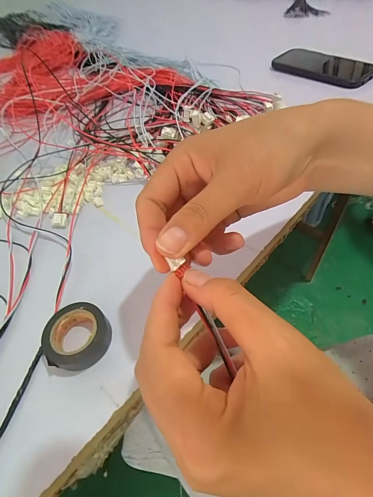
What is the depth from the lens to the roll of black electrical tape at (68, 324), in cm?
23.0
